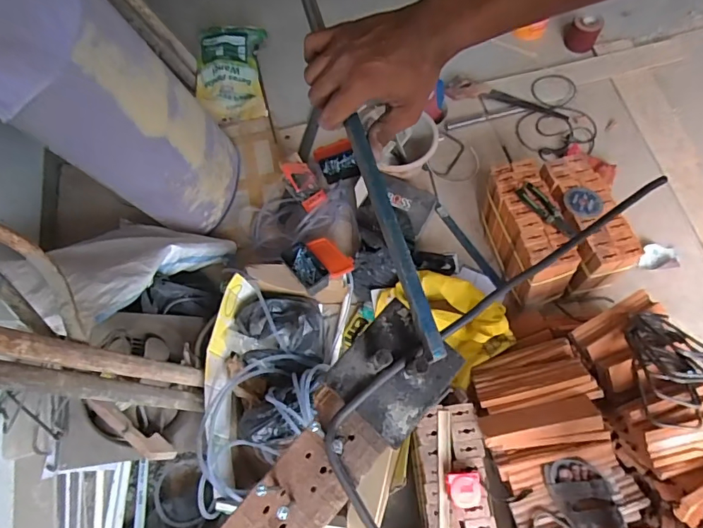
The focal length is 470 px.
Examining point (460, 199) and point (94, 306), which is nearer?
point (94, 306)

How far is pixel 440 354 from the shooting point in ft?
1.136

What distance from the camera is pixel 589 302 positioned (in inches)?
53.51

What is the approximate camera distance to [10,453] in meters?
1.085

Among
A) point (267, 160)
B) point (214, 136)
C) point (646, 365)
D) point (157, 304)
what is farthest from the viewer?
point (267, 160)

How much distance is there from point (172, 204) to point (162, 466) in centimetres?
70.0

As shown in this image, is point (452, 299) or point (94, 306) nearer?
point (94, 306)

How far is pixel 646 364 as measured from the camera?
1010 millimetres

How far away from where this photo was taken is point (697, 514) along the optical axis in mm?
839

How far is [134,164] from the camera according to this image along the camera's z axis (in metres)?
1.177

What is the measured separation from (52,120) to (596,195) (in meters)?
1.334

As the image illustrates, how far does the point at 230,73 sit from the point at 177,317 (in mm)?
900

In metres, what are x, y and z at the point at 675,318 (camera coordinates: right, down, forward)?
(0.928, 0.155, 1.335)

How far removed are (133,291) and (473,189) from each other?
3.536 ft

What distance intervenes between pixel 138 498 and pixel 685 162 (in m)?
1.907

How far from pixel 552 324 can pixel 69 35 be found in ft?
4.230

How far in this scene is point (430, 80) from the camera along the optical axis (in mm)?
398

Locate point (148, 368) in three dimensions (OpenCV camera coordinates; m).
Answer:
(-0.412, 0.211, 0.945)

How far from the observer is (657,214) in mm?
1425

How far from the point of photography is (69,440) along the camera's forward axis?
1.037 m

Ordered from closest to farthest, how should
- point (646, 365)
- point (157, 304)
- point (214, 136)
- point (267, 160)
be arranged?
point (646, 365) → point (157, 304) → point (214, 136) → point (267, 160)

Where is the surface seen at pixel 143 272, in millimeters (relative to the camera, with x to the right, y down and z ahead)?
(-506, 21, 1133)

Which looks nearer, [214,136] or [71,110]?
[71,110]
